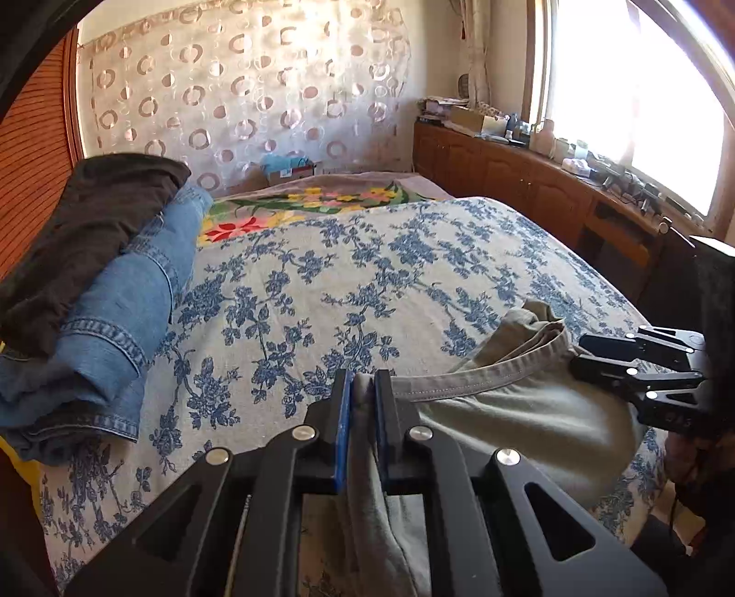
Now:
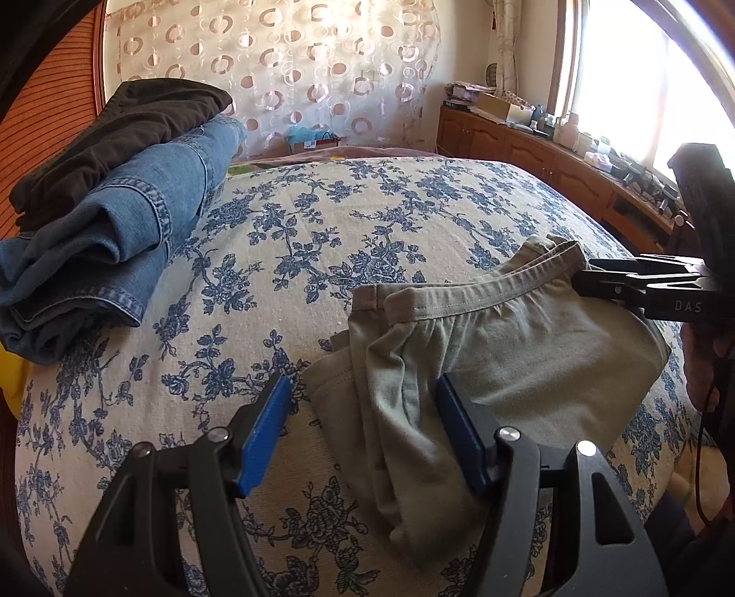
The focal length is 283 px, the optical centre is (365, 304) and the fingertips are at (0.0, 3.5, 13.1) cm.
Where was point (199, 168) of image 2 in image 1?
[161, 281]
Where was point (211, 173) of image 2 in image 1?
[174, 279]
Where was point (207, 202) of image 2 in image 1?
[177, 304]
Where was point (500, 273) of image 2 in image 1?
[476, 364]
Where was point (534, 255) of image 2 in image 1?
[514, 337]
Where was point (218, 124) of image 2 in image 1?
[178, 205]
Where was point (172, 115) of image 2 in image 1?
[127, 216]
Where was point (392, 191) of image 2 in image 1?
[365, 261]
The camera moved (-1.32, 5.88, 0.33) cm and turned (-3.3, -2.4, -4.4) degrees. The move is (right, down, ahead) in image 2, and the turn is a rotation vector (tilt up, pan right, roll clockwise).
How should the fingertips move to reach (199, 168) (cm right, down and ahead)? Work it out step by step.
Same point in image 1: (161, 281)
Lens distortion: too large to triangulate
Depth: about 15.2 cm
Right of the camera: about -11.3 cm
Down from the camera: about -9.3 cm
From the fingertips = (right, down, depth) - fingertips = (-11.3, -9.3, 15.2) - (0.0, 3.5, 13.1) = (-11.3, -12.8, 2.1) cm
Is that point where the fingertips would close? no
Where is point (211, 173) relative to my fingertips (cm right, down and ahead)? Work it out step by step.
Same point in image 1: (174, 279)
Lens distortion: too large to triangulate
Depth: about 17.0 cm
Right of the camera: about -11.5 cm
Down from the camera: about -9.7 cm
From the fingertips = (right, down, depth) - fingertips = (-11.5, -9.7, 17.0) - (0.0, 3.5, 13.1) = (-11.5, -13.2, 3.9) cm
Is that point where the fingertips would close? no
